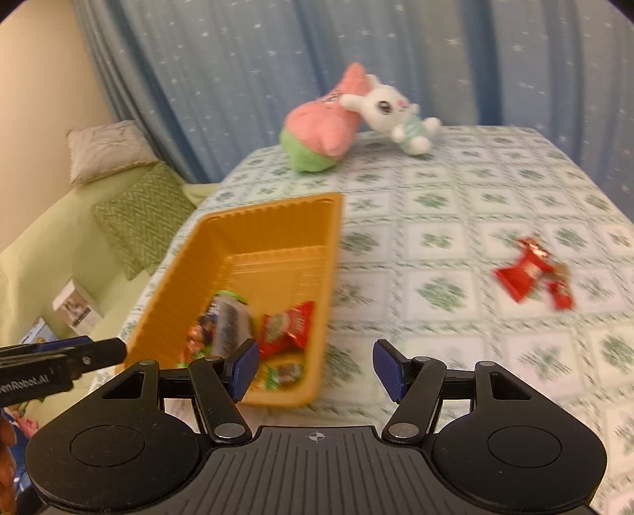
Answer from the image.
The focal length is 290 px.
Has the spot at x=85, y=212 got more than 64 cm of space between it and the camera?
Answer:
yes
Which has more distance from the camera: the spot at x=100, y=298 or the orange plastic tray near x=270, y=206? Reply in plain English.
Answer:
Comparing the orange plastic tray near x=270, y=206 with the spot at x=100, y=298, the object at greater depth is the spot at x=100, y=298.
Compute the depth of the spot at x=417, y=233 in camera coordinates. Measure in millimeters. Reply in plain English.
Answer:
From the lens, the spot at x=417, y=233 is about 368 mm away.
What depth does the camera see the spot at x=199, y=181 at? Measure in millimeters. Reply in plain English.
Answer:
Measured from the camera, the spot at x=199, y=181 is 1351 mm away.
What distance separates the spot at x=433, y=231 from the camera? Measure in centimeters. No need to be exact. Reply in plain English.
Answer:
The spot at x=433, y=231 sits 36 cm from the camera.
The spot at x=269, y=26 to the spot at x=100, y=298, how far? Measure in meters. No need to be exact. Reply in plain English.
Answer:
distance from the spot at x=269, y=26 to the spot at x=100, y=298 is roughly 1.25 m
